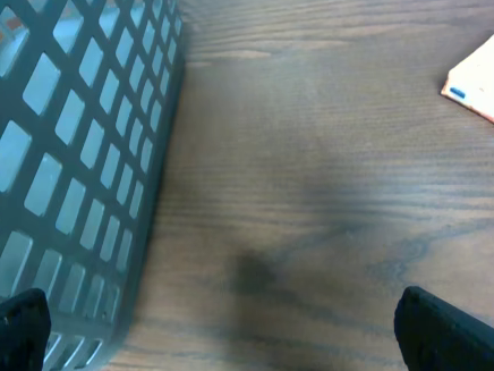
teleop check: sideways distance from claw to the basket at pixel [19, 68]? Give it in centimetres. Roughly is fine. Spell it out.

left eight centimetres

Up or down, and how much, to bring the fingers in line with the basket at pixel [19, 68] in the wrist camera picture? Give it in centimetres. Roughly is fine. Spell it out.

up five centimetres

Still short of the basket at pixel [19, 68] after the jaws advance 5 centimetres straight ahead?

yes

